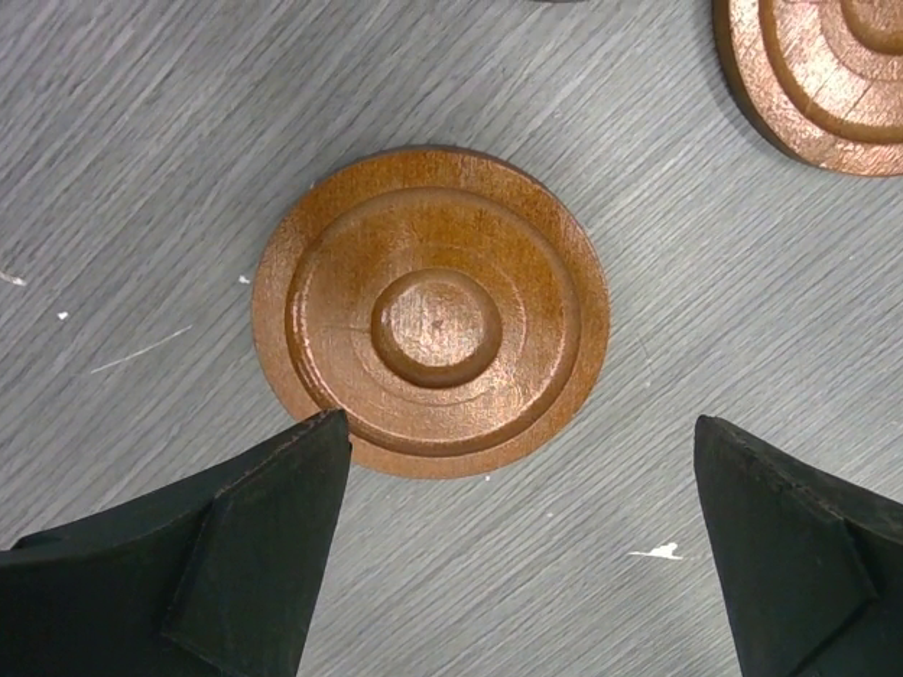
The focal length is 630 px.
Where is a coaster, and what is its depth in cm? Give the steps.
Location: (434, 309)
Endpoints: (292, 210), (573, 413)
Span in the image = √((573 − 292)² + (413 − 210)²) = 347 px
Real span ≈ 10.9 cm
Depth = focal length × real span ÷ span in the image = 630 × 10.9 ÷ 347 = 19.8 cm
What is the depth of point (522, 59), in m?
0.18
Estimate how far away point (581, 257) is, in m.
0.19
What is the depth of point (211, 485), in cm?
9.6
